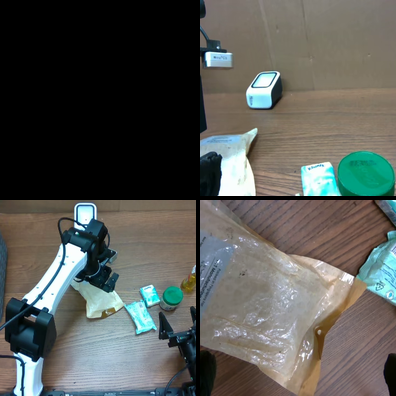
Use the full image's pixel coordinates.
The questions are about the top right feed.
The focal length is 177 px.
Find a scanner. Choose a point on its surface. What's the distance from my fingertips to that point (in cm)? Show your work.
Where the fingertips would meet: at (313, 162), depth ≈ 9.5 cm
Scanner: at (263, 90), depth ≈ 54.6 cm
Forward = object depth - fingertip depth = 54.6 - 9.5 = 45.1 cm
Right of the fingertips ≈ -15.4 cm
Down from the fingertips ≈ -5.7 cm
Distance = √(forward² + right² + down²) = √(45.1² + (-15.4)² + (-5.7)²) = 48.0 cm
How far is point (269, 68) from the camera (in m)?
0.662
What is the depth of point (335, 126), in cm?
43.1
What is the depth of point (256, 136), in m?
0.439
